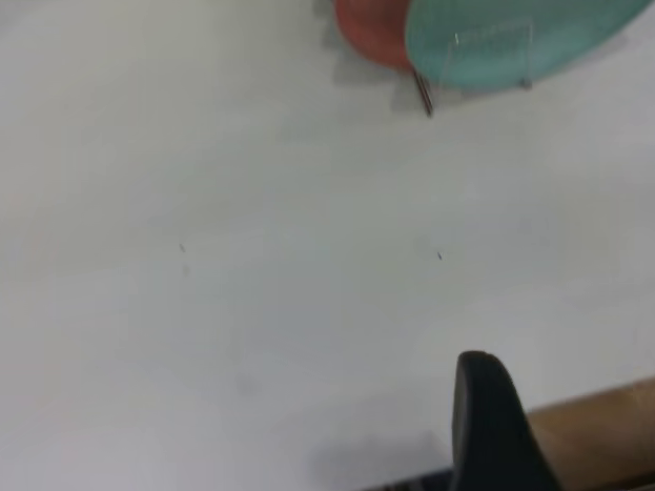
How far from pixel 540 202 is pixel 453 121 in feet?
0.33

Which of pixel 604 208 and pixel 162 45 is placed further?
pixel 162 45

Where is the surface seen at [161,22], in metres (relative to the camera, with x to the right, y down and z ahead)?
(-0.154, -0.207, 0.608)

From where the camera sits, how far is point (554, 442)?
0.47m

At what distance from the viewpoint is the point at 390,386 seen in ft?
1.62

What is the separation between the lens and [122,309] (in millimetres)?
540

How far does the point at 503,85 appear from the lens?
0.53 m

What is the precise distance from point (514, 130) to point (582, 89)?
66 mm

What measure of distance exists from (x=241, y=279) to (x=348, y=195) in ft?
0.37

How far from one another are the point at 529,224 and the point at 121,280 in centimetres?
33.9

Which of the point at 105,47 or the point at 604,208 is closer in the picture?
the point at 604,208

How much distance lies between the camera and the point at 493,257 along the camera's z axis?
0.51 m

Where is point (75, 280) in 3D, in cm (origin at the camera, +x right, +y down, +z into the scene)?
(-21.3, 3.0, 55.2)

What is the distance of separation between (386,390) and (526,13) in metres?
0.31

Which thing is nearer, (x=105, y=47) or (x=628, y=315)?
(x=628, y=315)

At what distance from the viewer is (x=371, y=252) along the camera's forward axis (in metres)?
0.52

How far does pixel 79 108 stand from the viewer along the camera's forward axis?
59.6cm

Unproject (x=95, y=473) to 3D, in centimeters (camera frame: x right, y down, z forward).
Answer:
(-18.1, 17.8, 50.7)

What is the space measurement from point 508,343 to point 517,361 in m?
0.01

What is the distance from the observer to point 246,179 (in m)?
0.56

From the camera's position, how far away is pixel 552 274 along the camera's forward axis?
0.50 metres
